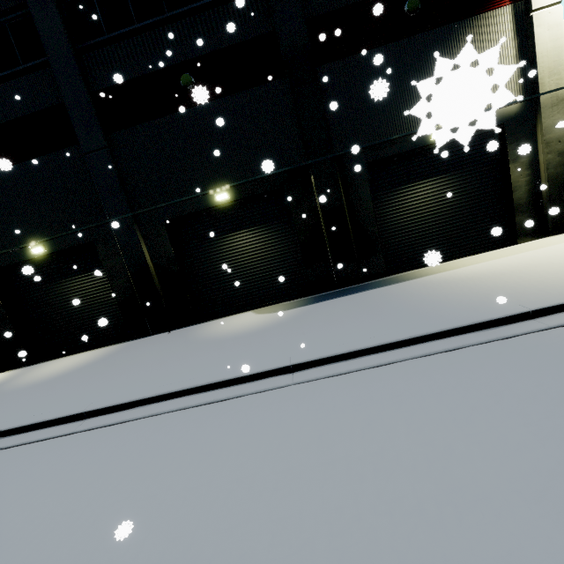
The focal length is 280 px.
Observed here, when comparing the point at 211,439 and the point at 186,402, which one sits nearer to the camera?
the point at 211,439

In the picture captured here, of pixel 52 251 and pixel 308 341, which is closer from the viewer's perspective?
pixel 308 341

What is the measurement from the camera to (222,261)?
1169 cm

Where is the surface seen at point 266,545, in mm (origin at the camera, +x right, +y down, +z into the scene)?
(-162, 2764, 2963)

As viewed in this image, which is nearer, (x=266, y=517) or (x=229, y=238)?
(x=266, y=517)

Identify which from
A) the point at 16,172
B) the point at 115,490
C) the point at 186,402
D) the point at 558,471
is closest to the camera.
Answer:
the point at 558,471

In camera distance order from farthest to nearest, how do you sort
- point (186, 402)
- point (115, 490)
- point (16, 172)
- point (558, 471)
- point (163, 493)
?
point (16, 172)
point (186, 402)
point (115, 490)
point (163, 493)
point (558, 471)

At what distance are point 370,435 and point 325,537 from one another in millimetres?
1441

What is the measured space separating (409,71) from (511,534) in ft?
40.0

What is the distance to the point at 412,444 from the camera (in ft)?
12.1

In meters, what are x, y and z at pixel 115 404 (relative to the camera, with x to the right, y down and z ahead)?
(-3.86, 2.84, 6.52)

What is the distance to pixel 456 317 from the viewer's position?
6.19 m

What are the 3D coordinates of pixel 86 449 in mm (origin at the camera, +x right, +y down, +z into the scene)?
(-3831, 3295, 5535)

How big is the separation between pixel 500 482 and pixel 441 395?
4.95 ft

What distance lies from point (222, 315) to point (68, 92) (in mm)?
9950

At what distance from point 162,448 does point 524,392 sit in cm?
581

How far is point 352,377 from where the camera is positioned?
217 inches

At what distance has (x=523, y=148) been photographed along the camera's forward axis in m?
2.70

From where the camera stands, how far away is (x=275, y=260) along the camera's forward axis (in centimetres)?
1159

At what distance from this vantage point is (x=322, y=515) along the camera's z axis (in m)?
3.10

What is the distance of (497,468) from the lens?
3.10 metres

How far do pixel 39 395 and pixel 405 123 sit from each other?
48.9 feet

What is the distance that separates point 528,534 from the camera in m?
2.48
